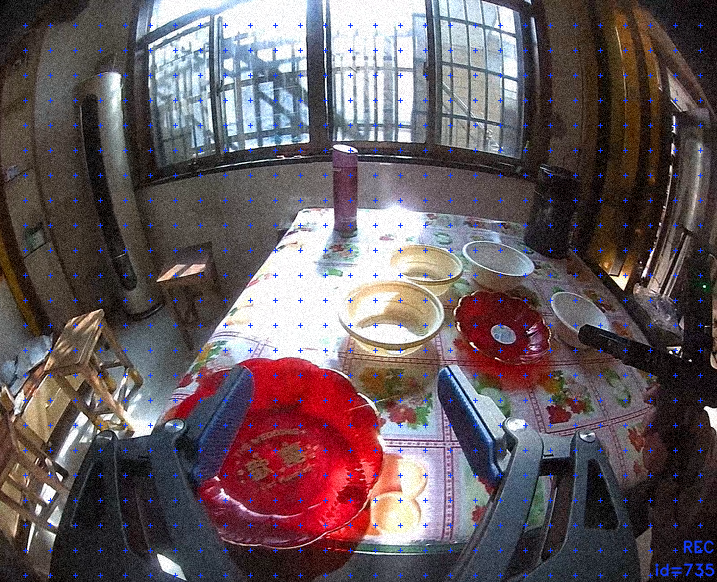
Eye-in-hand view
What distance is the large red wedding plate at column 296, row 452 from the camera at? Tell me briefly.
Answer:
Looks like 0.24 m.
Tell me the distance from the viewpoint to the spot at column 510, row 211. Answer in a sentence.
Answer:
I'd estimate 1.34 m.
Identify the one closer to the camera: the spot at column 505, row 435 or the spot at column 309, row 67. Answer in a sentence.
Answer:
The spot at column 505, row 435 is in front.
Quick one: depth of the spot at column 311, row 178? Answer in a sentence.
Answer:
That's 1.40 m.
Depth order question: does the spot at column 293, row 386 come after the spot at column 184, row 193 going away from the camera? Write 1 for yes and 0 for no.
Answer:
0
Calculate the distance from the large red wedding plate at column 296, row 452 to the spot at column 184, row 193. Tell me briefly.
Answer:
roughly 1.77 m
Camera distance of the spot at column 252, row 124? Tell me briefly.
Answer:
Somewhere near 1.37 m.
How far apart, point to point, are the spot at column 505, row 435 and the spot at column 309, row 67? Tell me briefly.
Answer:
Just about 1.70 m.
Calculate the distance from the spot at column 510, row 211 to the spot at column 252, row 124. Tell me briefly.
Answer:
approx 1.60 m
